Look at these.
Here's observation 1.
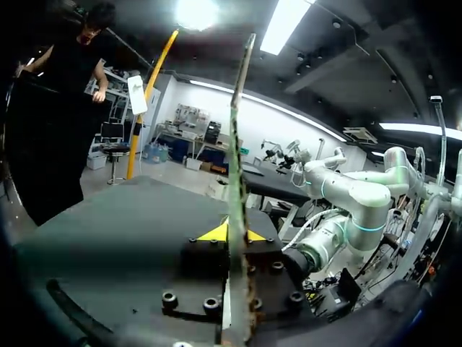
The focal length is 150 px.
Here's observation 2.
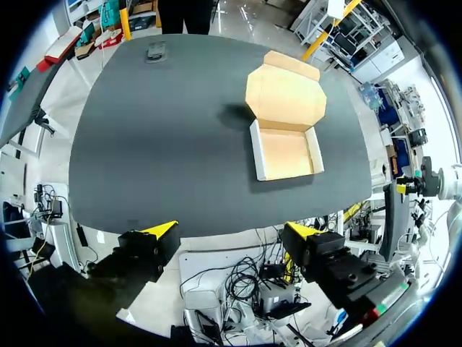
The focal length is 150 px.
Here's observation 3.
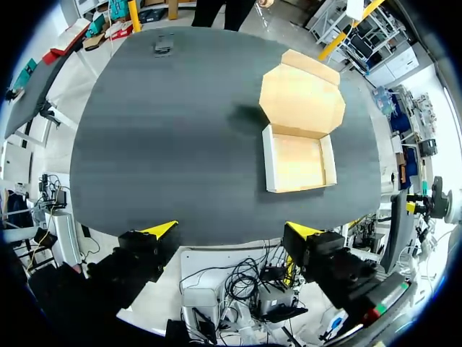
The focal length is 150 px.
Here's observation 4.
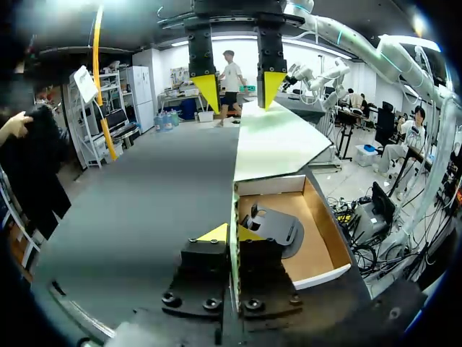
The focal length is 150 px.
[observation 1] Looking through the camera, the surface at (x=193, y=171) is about 3.78 meters away.
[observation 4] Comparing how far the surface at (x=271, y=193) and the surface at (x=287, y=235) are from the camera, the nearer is the surface at (x=287, y=235).
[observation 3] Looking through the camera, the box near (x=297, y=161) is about 0.36 meters away.
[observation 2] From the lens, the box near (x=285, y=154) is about 0.39 meters away.
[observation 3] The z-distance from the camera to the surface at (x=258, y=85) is 0.37 meters.
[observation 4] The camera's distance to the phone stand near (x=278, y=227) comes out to 0.20 meters.
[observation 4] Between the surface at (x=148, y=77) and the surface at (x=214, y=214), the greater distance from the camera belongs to the surface at (x=148, y=77).
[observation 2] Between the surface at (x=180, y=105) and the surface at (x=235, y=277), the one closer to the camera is the surface at (x=180, y=105).
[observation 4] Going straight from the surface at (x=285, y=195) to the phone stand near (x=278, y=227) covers 0.10 meters.
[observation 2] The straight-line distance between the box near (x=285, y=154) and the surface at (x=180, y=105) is 0.30 meters.
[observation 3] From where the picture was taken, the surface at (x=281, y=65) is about 0.25 meters away.
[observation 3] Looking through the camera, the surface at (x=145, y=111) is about 0.30 meters away.
